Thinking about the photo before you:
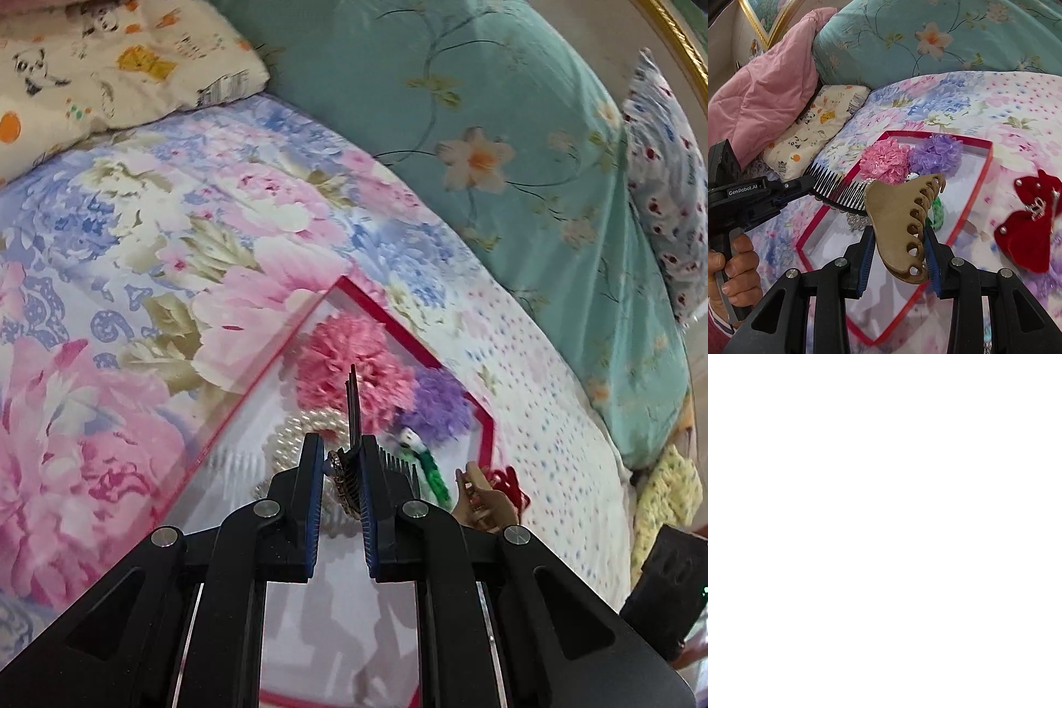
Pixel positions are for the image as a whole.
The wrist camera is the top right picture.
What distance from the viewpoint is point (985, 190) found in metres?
0.183

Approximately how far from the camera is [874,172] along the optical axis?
262mm

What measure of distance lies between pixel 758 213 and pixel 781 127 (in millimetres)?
456

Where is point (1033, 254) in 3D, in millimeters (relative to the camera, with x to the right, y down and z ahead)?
(138, 70, 97)

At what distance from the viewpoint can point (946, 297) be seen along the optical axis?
58 millimetres

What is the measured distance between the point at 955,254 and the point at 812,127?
597 mm

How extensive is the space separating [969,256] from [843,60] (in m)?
0.683

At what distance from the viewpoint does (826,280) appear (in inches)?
2.45

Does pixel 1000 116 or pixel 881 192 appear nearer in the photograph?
pixel 881 192

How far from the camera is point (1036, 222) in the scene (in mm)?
110

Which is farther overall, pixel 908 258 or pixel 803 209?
pixel 803 209

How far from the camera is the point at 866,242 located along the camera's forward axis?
98 millimetres

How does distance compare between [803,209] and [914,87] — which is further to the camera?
[914,87]

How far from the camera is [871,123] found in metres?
0.464

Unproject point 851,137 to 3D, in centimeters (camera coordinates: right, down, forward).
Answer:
(-9.8, -11.5, 47.0)

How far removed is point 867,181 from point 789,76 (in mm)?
540

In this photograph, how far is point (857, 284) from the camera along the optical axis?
0.211ft
